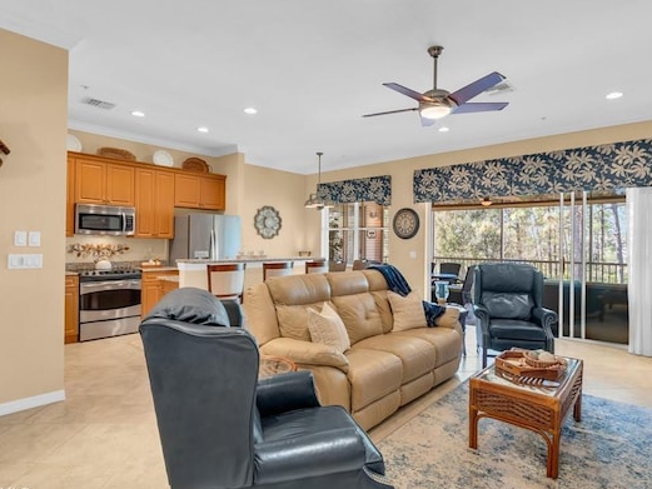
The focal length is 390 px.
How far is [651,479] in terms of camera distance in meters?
2.08

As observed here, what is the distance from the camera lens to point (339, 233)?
797 cm

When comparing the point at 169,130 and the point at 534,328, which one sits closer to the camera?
the point at 534,328

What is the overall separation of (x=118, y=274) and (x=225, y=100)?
272 centimetres

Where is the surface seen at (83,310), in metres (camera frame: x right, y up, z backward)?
(-3.01, -0.82, -4.98)

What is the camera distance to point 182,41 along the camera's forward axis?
10.2 feet

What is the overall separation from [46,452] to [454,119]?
16.0 ft

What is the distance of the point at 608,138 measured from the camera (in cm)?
456

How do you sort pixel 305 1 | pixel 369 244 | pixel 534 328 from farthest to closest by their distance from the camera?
pixel 369 244, pixel 534 328, pixel 305 1

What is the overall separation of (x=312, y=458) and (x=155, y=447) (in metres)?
1.57

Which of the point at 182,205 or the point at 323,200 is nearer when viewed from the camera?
the point at 182,205

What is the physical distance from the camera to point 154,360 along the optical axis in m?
1.28

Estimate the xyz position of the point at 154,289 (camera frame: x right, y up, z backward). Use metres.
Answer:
(-2.40, -0.63, -5.57)

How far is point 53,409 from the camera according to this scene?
304 centimetres

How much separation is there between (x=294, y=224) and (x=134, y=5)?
221 inches

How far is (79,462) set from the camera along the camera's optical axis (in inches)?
91.7

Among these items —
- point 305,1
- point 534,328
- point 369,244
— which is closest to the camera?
point 305,1

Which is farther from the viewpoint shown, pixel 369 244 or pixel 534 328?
pixel 369 244

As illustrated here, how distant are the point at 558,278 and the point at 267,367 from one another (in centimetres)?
454

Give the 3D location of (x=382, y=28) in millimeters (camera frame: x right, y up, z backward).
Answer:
(416, 1581, -2797)

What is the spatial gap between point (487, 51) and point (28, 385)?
4.43m

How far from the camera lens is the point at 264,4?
2588 mm

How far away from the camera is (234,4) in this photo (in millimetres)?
2608
